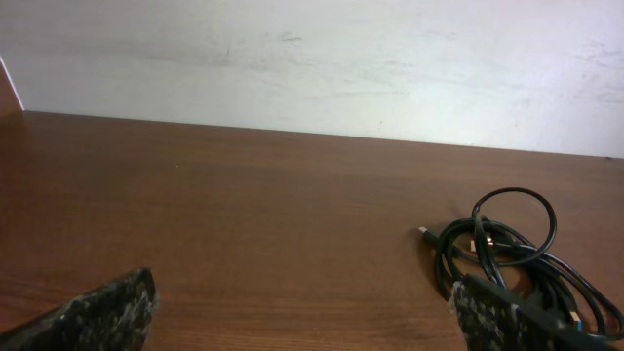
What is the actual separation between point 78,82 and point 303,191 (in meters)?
0.497

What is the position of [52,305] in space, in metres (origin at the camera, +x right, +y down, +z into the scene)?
(-0.221, 0.110, 0.265)

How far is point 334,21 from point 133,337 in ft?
1.783

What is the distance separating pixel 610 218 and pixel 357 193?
362mm

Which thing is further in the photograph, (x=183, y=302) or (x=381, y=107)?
(x=381, y=107)

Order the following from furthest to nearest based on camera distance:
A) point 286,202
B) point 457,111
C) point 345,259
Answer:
point 457,111 > point 286,202 > point 345,259

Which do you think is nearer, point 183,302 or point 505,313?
point 505,313

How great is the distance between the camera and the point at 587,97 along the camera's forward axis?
580 mm

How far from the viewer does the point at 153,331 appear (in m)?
0.253

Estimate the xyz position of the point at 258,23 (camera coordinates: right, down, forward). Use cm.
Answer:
(-9.1, -25.8, 53.3)

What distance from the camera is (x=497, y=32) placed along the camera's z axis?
1.731 ft

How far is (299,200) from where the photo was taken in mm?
426

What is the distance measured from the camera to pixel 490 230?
35.9cm

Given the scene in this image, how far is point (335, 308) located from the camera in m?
0.285

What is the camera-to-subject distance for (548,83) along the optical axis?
0.568 meters

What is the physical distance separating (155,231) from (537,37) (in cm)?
65.5

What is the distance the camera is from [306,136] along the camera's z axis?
1.994 feet
